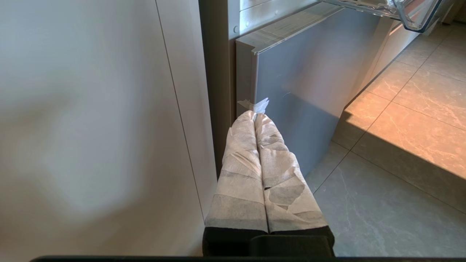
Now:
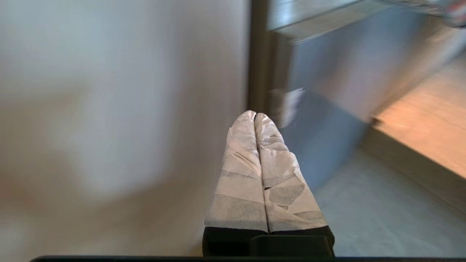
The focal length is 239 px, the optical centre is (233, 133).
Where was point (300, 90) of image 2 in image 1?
[268, 98]
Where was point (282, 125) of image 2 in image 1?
hidden
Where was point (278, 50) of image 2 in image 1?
[240, 59]
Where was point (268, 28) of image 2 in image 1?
[226, 37]
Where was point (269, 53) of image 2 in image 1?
[231, 63]
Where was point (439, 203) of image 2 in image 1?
[410, 188]
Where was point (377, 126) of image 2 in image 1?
[347, 119]
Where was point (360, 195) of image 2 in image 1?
[338, 190]
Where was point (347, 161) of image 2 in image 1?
[322, 157]
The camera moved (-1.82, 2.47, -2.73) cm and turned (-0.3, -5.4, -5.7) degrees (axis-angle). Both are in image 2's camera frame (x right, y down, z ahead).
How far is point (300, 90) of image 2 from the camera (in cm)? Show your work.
In image 1: (268, 98)
Lens distortion: small
With the camera's turn undone = (268, 98) rotated by (0.3, 5.4, 5.7) degrees = (295, 101)
Parallax in y = 101 − 90 = 11 px
Pixels from centre = 101 − 133 = -32 px
Depth = (focal length × move down − pixels from centre × move ahead) ÷ parallax = (239 × 2.47 − (-32) × (-2.73)) ÷ 11 = (590.33 − 87.36) ÷ 11 = 502.97 ÷ 11 = 45.7 cm
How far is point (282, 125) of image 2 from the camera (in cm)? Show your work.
In image 1: hidden, so can't triangulate
Depth ≈ 49.5 cm
